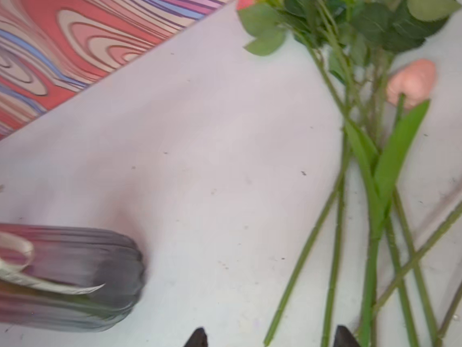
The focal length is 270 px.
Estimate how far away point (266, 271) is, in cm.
25.8
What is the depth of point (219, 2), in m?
0.468
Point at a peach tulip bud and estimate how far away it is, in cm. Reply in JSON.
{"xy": [414, 80], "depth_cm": 23.1}
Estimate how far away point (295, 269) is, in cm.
24.5
